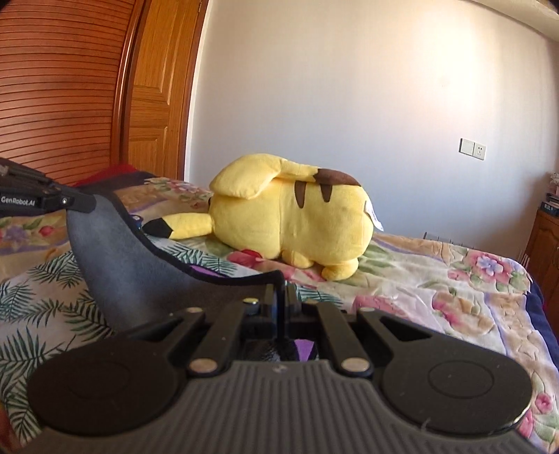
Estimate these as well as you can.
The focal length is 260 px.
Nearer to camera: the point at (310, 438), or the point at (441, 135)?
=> point at (310, 438)
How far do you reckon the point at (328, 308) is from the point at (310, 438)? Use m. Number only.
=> 0.057
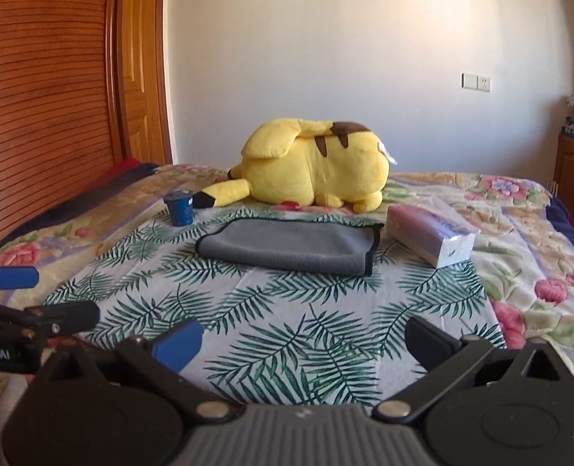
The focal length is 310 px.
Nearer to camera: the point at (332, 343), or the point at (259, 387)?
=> point at (259, 387)
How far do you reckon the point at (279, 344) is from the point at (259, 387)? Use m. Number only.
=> 0.071
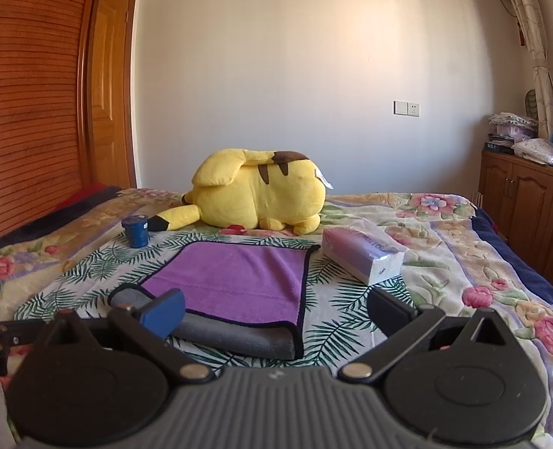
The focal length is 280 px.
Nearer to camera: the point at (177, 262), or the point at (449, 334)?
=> point at (449, 334)
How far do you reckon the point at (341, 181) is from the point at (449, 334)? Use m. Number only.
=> 1.738
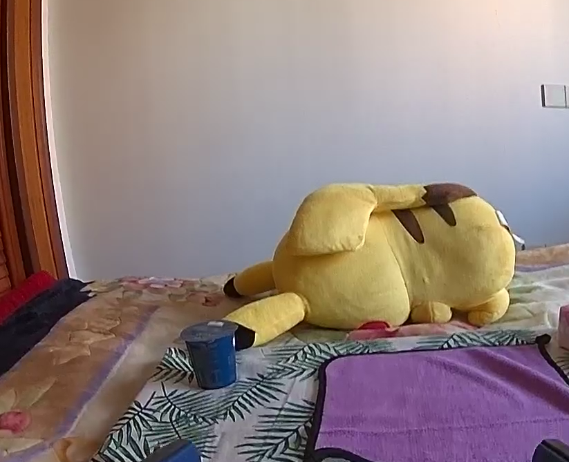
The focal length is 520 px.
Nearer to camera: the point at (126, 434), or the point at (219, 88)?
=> point at (126, 434)
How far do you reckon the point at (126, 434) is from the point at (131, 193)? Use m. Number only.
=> 1.545
